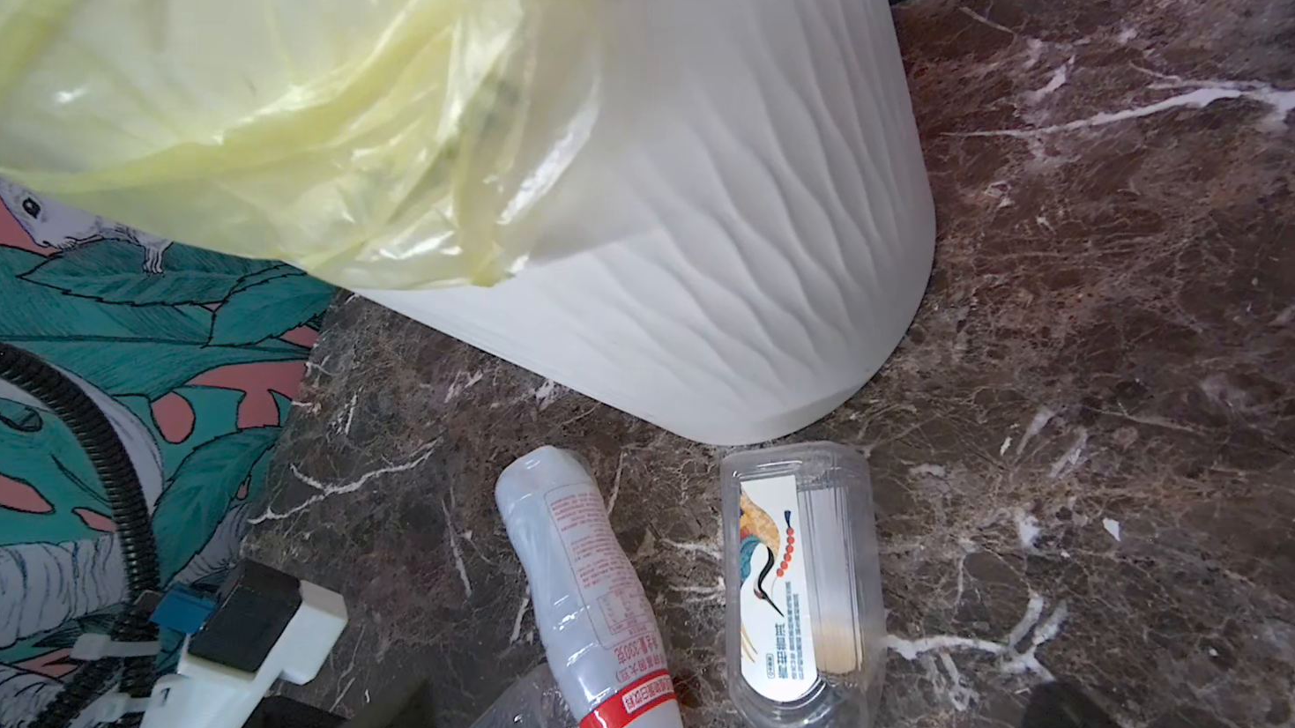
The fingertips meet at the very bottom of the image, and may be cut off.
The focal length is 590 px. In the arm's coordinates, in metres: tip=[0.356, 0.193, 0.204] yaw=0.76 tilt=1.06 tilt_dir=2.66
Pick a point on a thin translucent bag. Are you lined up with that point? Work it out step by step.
Thin translucent bag: at (205, 59)
Where the gripper would land if lowered straight down: (963, 720)
Error right in the image ≈ -0.060 m
Error up in the image ≈ 0.093 m
Image right, in the arm's axes = (cos(yaw), sin(yaw)) = (cos(0.76), sin(0.76)) = (0.725, 0.689)
Image up, in the arm's axes = (-sin(yaw), cos(yaw)) = (-0.689, 0.725)
Move = error right × image right + error up × image up = -0.060 × (0.725, 0.689) + 0.093 × (-0.689, 0.725) = (-0.108, 0.026) m
Target = tip + move = (0.356, 0.193) + (-0.108, 0.026) = (0.248, 0.219) m
Length of the move = √((-0.108)² + 0.026²) = 0.111 m
Lined up (within 0.02 m)? 0.111 ≥ 0.02, so no
